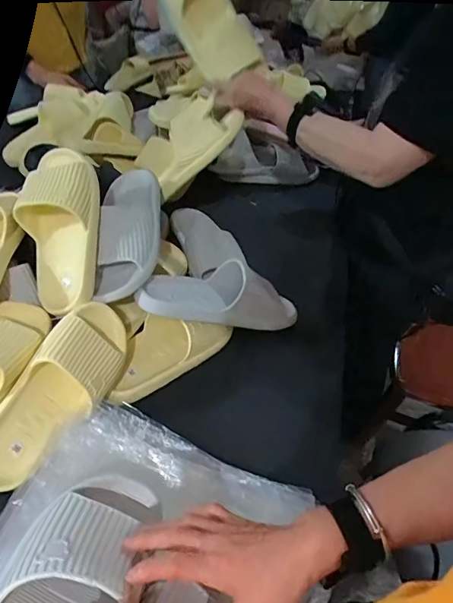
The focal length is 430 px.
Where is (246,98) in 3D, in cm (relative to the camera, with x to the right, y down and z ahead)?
(3.9, -39.4, 83.6)

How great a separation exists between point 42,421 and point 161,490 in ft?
0.551

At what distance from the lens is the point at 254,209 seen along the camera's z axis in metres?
1.037

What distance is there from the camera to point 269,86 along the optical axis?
31.19 inches

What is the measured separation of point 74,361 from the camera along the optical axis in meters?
0.523

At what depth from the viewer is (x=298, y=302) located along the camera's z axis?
1106 mm

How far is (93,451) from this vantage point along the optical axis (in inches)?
19.04

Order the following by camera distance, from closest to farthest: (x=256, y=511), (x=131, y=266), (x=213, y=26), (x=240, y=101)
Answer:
(x=256, y=511), (x=131, y=266), (x=213, y=26), (x=240, y=101)

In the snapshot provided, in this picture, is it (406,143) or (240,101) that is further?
(240,101)

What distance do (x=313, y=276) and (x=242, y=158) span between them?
0.359 metres

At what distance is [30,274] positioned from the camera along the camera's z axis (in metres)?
0.610

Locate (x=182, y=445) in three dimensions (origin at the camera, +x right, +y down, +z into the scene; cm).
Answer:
(-5.3, 17.3, 51.9)

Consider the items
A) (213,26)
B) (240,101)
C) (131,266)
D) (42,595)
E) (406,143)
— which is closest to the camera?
(42,595)

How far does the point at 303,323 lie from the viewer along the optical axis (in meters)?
1.119

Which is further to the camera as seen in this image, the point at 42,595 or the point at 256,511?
the point at 256,511

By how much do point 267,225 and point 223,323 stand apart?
458mm

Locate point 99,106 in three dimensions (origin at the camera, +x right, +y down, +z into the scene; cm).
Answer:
(-32.6, -50.0, 110.7)

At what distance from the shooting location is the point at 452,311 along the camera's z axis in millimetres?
875

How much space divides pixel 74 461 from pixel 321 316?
2.482ft

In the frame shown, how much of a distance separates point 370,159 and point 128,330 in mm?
500

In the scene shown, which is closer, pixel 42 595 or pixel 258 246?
pixel 42 595

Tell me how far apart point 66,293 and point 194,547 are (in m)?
0.377

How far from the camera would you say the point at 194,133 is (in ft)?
2.780
